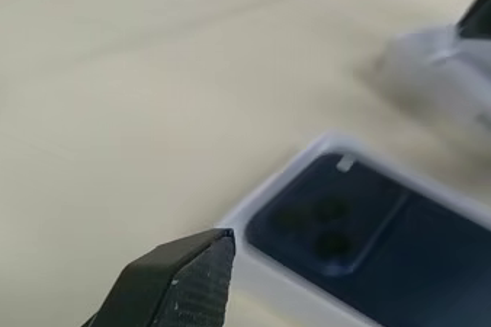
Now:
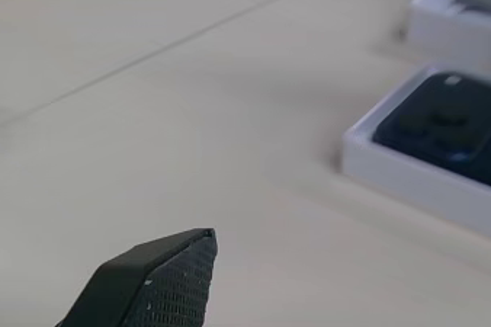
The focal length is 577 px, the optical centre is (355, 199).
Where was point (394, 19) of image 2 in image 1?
[371, 48]
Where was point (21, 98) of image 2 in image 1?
[7, 65]
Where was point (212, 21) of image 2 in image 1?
[201, 17]
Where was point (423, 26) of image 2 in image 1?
[396, 64]
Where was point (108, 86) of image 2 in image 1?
[93, 68]
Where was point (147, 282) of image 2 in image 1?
on the gripper
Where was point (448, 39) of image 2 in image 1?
[416, 81]
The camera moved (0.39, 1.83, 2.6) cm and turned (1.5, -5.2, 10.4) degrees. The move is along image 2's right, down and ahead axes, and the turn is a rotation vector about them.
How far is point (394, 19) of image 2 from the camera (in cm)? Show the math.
In image 1: (371, 48)
Lens distortion: small
With the camera's turn undone = (371, 48) rotated by (-1.5, 5.2, -10.4) degrees = (397, 58)
Parallax in y = 58 - 19 = 39 px
Pixels from centre = 58 - 199 = -141 px
Depth = (focal length × move down - pixels from centre × move ahead) / parallax = (577 × 1.83 - (-141) × 2.6) / 39 = (1055.91 - (-366.6)) / 39 = 1422.51 / 39 = 36.5 cm
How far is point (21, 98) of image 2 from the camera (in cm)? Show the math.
In image 1: (7, 65)
Lens distortion: too large to triangulate
Depth by eye ≈ 25.9 cm
